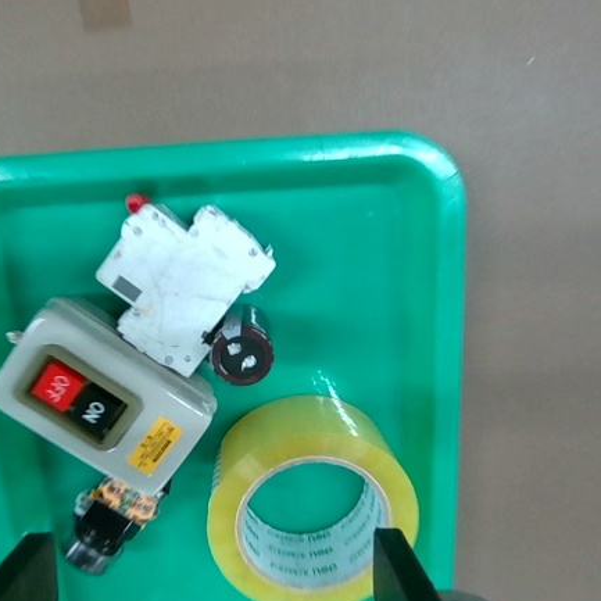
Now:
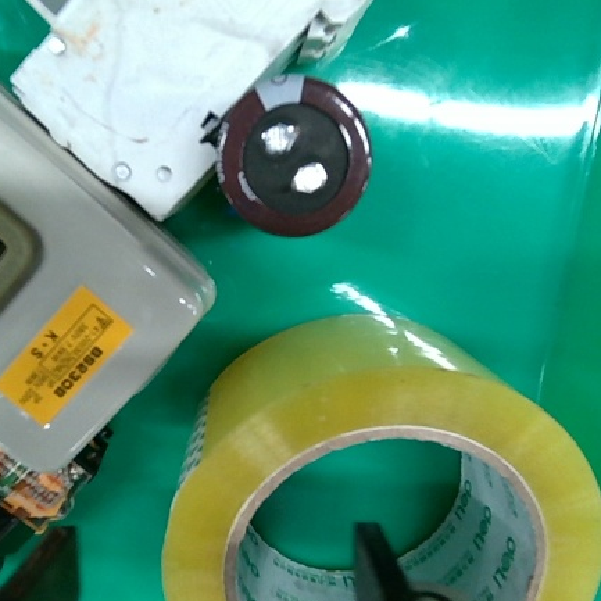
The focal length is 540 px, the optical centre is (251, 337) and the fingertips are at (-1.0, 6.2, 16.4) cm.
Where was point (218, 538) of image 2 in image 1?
[232, 517]
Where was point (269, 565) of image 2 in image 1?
[265, 533]
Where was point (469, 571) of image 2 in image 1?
[366, 528]
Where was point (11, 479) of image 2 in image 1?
[129, 501]
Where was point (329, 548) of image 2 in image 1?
[298, 522]
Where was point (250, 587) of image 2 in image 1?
[253, 543]
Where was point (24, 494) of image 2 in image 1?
[135, 508]
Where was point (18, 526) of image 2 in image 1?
[132, 525]
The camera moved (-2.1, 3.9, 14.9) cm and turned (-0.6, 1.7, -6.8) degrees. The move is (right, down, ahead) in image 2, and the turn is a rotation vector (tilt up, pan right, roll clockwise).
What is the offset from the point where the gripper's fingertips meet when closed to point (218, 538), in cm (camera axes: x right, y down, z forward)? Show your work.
Match in image 1: (232, 517)
Lens distortion: small
Corrected for the turn = (232, 517) rotated by (0.6, -1.7, 6.8) degrees = (195, 507)
Shift in y = 507 - 538 = -31 px
Pixels from centre = 507 - 337 = 170 px
Depth = (focal length · move down - pixels from centre · move ahead) / shift = (540 · 3.9 - 170 · 14.9) / (-31) = (2106 - 2533) / (-31) = -427 / (-31) = 13.8 cm
Right of the camera = (x - centre x) · depth / focal length = (218 - 251) · 13.8 / 540 = -0.8 cm
Down from the camera = (y - centre y) · depth / focal length = (538 - 337) · 13.8 / 540 = 5.1 cm
Offset = (right, down, depth) - fingertips = (-0.8, 5.1, 13.8) - (-1.0, 6.2, 16.4) = (0.2, -1.1, -2.6) cm
Between the fingers? maybe
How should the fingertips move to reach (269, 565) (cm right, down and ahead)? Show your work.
Match in image 1: (265, 533)
Lens distortion: small
Corrected for the turn = (265, 533) rotated by (0.6, -1.7, 6.8) degrees = (226, 526)
Shift in x = 226 - 269 = -43 px
Pixels from centre = 226 - 251 = -25 px
Depth = (focal length · move right - pixels from centre · move ahead) / shift = (540 · (-2.1) - (-25) · 14.9) / (-43) = (-1134 - (-372.5)) / (-43) = -761.5 / (-43) = 17.7 cm
Right of the camera = (x - centre x) · depth / focal length = (269 - 251) · 17.7 / 540 = 0.6 cm
Down from the camera = (y - centre y) · depth / focal length = (565 - 337) · 17.7 / 540 = 7.5 cm
Offset = (right, down, depth) - fingertips = (0.6, 7.5, 17.7) - (-1.0, 6.2, 16.4) = (1.6, 1.3, 1.3) cm
Between the fingers? maybe
